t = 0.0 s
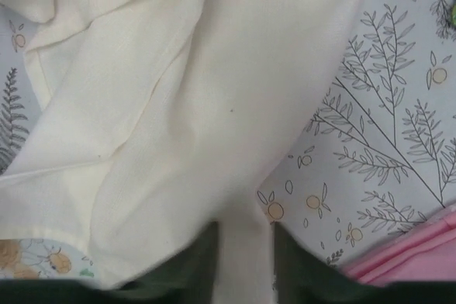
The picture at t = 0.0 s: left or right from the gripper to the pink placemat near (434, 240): Right.
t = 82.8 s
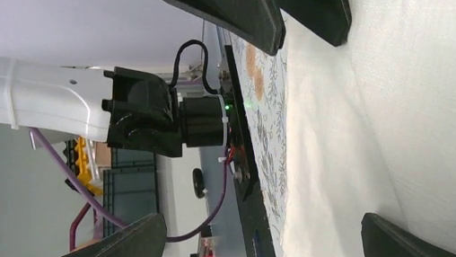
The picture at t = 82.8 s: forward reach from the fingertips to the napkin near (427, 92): 15 millimetres.
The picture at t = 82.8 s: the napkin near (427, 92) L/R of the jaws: Right.
